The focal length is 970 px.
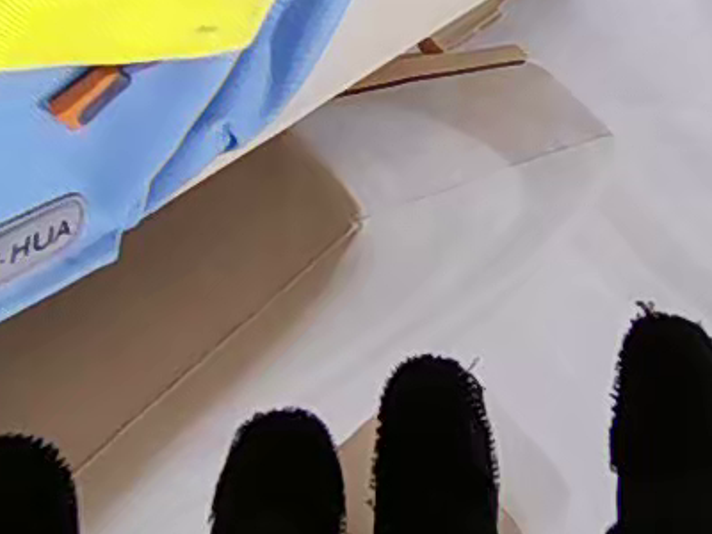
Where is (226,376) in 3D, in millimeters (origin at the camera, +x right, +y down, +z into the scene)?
(-71, 62, 583)

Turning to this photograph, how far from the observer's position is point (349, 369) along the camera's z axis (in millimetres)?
605

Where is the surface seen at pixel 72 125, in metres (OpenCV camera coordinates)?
(-0.074, -0.038, 0.271)

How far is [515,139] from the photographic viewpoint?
0.74 metres

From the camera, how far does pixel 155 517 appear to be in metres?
0.54

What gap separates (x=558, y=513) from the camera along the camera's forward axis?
0.59 meters

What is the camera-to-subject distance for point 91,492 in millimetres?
537

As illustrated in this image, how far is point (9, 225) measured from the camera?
0.29m

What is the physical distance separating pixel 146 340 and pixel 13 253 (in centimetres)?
28.6

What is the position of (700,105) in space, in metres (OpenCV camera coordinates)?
(0.306, -0.143, 0.823)

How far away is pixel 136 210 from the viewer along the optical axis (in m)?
0.34

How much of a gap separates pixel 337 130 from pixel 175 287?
0.554 ft

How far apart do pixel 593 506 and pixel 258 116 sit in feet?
1.22

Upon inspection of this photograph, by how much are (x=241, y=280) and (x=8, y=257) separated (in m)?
0.32

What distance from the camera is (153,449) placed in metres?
0.56

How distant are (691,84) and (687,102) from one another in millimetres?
21

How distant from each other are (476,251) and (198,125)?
0.37 metres

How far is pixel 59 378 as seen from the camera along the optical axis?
0.56 meters
